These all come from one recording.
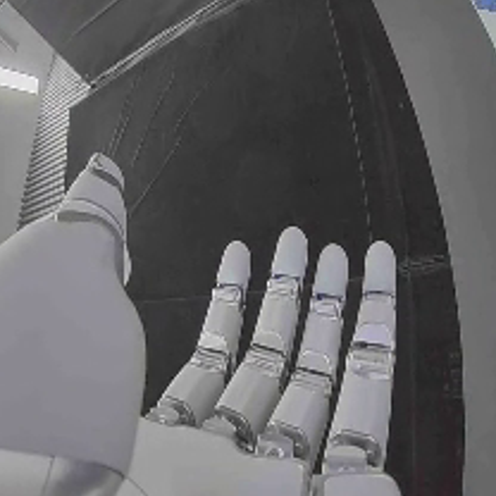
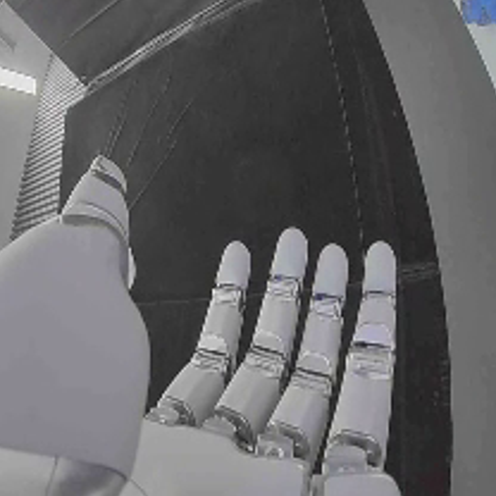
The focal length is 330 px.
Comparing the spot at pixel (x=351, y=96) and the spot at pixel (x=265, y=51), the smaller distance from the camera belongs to the spot at pixel (x=351, y=96).
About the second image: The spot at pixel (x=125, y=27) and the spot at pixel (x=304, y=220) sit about 99 cm from each other.
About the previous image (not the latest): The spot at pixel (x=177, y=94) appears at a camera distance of 112 cm.
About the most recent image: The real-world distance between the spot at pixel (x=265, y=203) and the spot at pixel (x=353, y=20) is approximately 51 cm.
